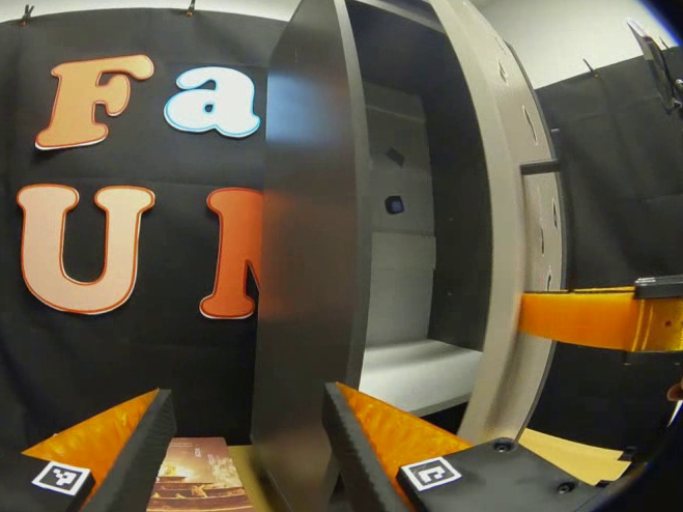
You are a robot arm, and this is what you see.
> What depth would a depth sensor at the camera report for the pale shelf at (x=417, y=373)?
Approximately 17.9 inches
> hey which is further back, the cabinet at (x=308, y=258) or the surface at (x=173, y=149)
The surface at (x=173, y=149)
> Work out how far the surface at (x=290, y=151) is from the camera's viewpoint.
Approximately 17.0 inches
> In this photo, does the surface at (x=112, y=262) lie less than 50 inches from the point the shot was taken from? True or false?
True
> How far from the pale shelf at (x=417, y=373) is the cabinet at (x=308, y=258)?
Approximately 10.3 inches
